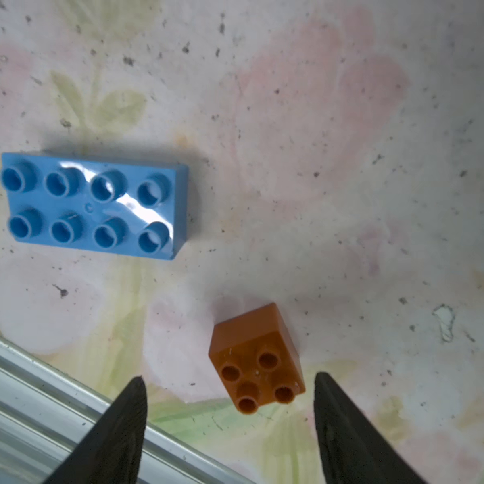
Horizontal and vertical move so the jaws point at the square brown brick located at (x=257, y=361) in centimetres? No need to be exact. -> right: 1, up: 0
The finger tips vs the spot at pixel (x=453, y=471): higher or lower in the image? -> Higher
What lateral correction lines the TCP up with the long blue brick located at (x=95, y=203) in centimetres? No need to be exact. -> left: 5
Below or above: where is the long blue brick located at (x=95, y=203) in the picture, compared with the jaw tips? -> Above
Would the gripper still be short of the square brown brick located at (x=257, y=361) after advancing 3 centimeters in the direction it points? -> No
